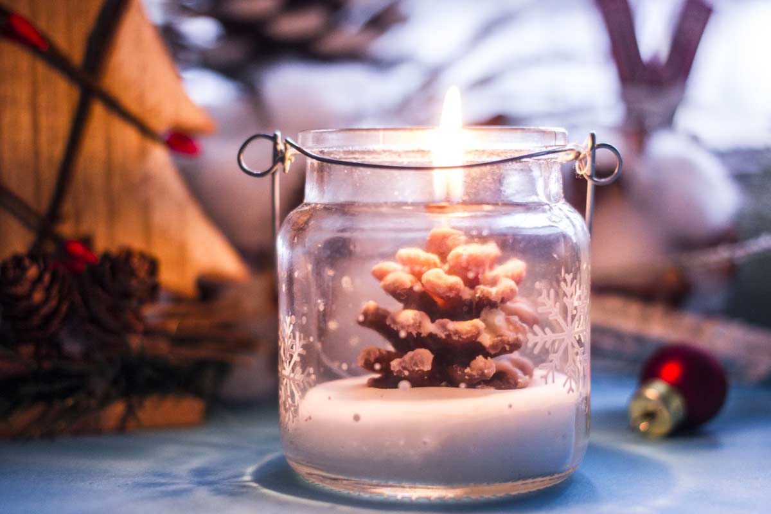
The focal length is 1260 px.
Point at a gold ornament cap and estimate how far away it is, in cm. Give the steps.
Location: (656, 408)
Opposite edges: (636, 430), (674, 389)
Size in pixels = sqrt((674 - 636)^2 + (430 - 389)^2) = 56 px
Physical size: about 1.7 cm
Distance = focal length * physical size / size in pixels = 1260 * 1.7 / 56 = 38.2 cm
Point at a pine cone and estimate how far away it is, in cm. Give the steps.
Location: (450, 317)
Opposite edges: (360, 324), (529, 308)
Size in pixels = sqrt((529 - 360)^2 + (324 - 308)^2) = 170 px
Physical size: about 4.2 cm
Distance = focal length * physical size / size in pixels = 1260 * 4.2 / 170 = 31.1 cm
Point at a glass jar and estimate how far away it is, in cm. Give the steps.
Location: (435, 318)
Opposite edges: (432, 130), (438, 497)
Size in pixels = sqrt((438 - 432)^2 + (497 - 130)^2) = 367 px
Physical size: about 9.2 cm
Distance = focal length * physical size / size in pixels = 1260 * 9.2 / 367 = 31.6 cm
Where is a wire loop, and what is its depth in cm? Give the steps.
Location: (564, 155)
Opposite edges: (238, 158), (620, 167)
Size in pixels = sqrt((620 - 238)^2 + (167 - 158)^2) = 382 px
Physical size: about 10.3 cm
Distance = focal length * physical size / size in pixels = 1260 * 10.3 / 382 = 34.0 cm
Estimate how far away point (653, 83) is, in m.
0.48
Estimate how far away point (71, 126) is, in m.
0.42
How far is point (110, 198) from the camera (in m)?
0.43
